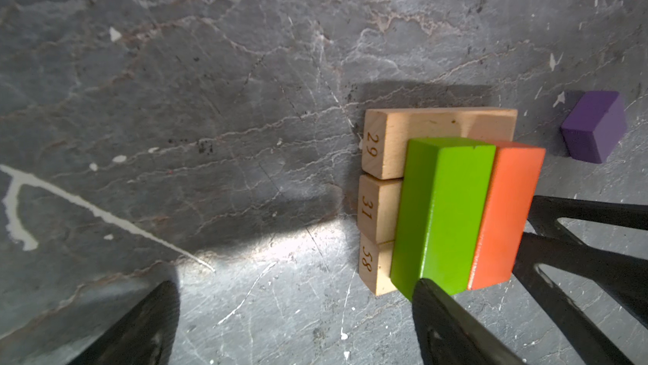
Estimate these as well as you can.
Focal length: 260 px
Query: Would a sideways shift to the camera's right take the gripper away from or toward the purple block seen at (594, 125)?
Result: Toward
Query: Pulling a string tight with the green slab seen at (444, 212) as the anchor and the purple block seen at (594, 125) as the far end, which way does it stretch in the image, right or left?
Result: Right
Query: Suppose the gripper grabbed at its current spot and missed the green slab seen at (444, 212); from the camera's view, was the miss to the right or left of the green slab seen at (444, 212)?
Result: Left
